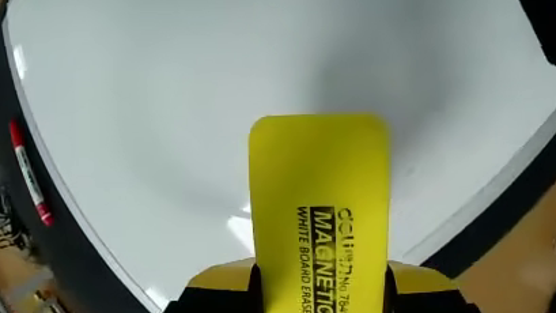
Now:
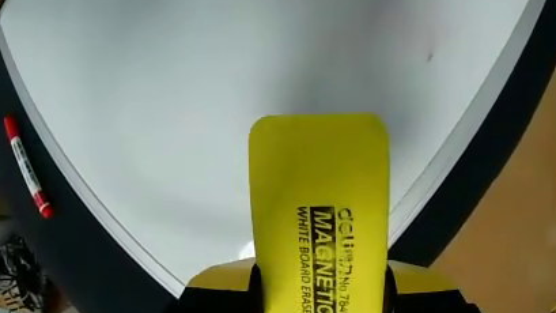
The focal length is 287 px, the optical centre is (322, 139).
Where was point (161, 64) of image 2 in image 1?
[147, 134]
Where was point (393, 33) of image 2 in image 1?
hidden
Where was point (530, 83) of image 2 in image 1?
[513, 210]
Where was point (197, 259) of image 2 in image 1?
[173, 297]
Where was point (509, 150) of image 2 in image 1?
[465, 268]
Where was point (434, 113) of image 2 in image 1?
[396, 235]
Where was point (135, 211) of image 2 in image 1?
[124, 250]
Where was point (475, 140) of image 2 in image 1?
[431, 260]
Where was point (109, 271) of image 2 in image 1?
[101, 282]
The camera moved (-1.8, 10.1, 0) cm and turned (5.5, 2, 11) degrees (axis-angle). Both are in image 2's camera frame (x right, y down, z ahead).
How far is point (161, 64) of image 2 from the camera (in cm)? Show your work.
In image 1: (147, 134)
Lens distortion: too large to triangulate
Estimated depth ≈ 19.4 cm
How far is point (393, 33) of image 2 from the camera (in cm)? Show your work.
In image 1: hidden, so can't triangulate
Estimated depth ≈ 20.0 cm
